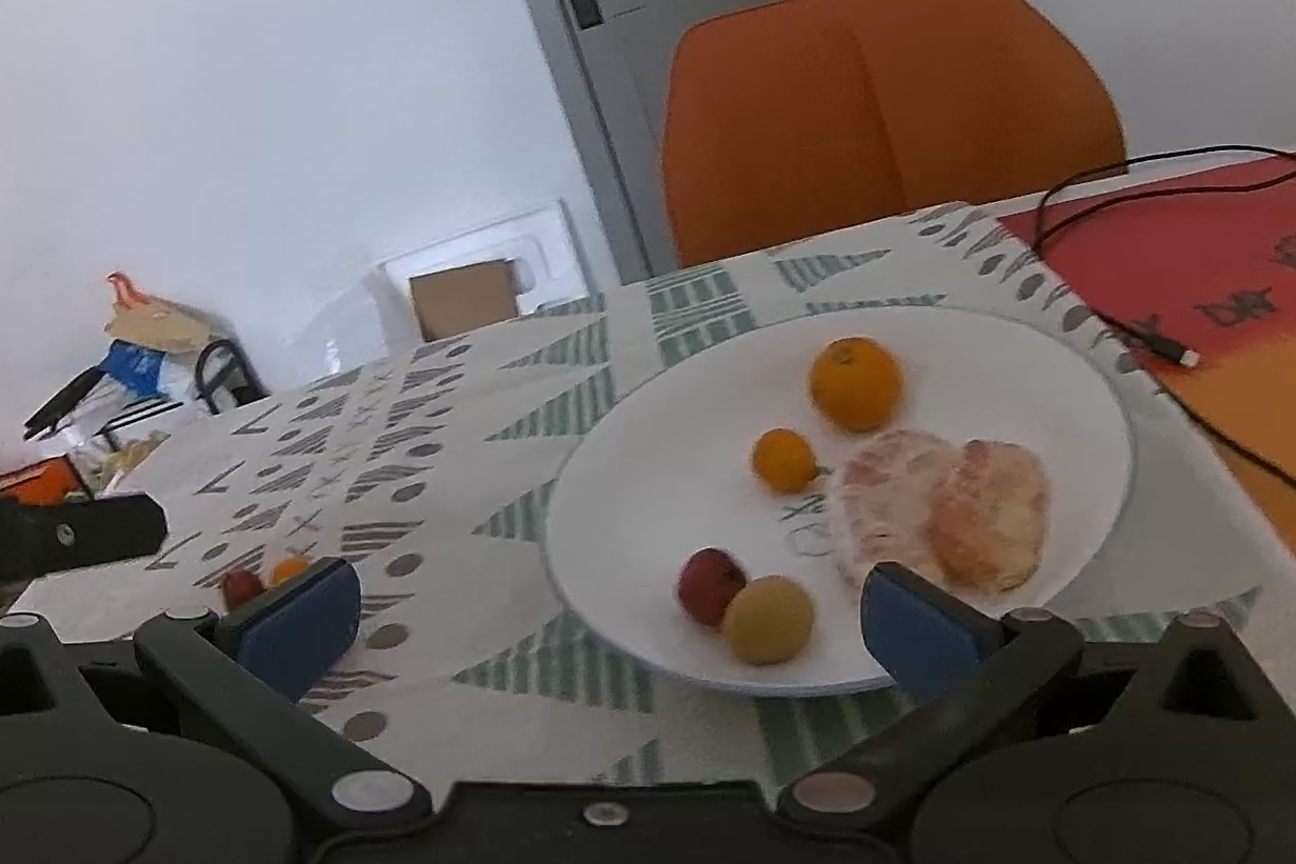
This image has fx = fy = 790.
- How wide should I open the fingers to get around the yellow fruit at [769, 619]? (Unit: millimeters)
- Roughly 28 mm.
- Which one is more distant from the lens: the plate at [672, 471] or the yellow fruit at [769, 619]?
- It would be the plate.
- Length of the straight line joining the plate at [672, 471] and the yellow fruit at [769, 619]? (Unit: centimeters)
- Roughly 10.2 cm in a straight line.
